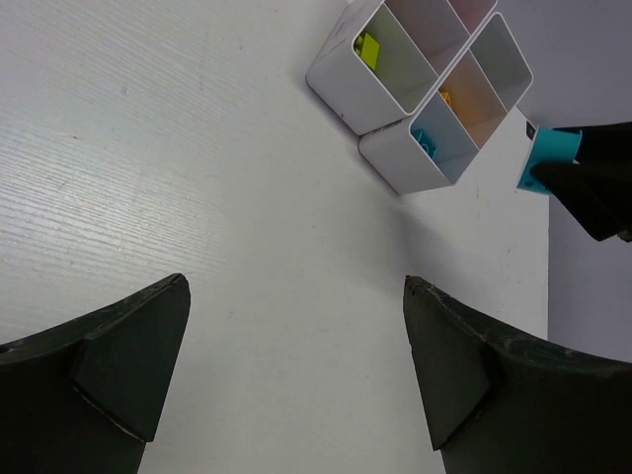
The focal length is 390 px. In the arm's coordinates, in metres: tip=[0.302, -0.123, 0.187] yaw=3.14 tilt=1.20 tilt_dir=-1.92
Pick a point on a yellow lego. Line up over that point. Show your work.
Yellow lego: pixel (365, 46)
Where the gripper would land: (145, 296)
Error right in the image ≈ 0.155 m
Error up in the image ≈ 0.231 m
Image right, in the arm's axes = (cos(yaw), sin(yaw)) = (cos(3.14), sin(3.14)) = (-1.000, 0.002)
Image up, in the arm's axes = (-sin(yaw), cos(yaw)) = (-0.002, -1.000)
Move = error right · image right + error up · image up = 0.155 · (-1.000, 0.002) + 0.231 · (-0.002, -1.000) = (-0.155, -0.231) m
New position = tip + move = (0.302, -0.123) + (-0.155, -0.231) = (0.147, -0.354) m
Distance to move = √((-0.155)² + (-0.231)²) = 0.278 m
Lined up already (within 0.02 m)? 0.278 ≥ 0.02, so no
